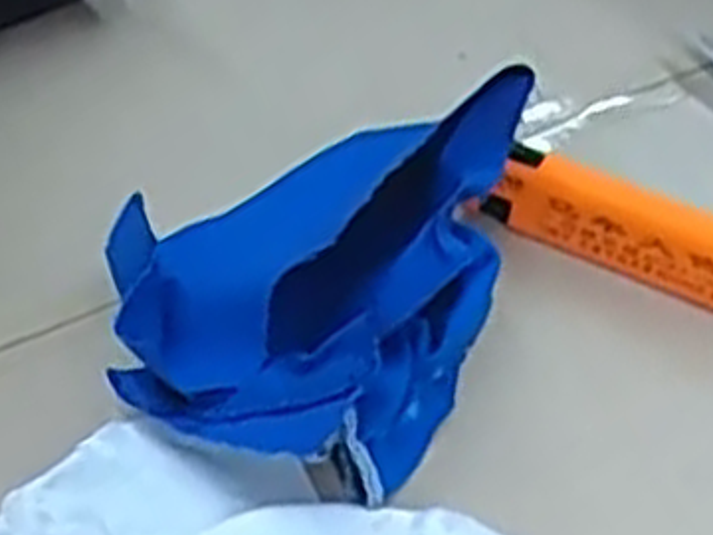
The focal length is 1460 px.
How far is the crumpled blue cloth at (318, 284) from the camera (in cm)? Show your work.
Edges: (367, 129), (370, 507)
Real size ≈ 9.1 cm
Apparent size = sqrt((370 - 367)^2 + (507 - 129)^2) = 378 px
Distance = focal length * real size / apparent size = 1460 * 9.1 / 378 = 35.1 cm
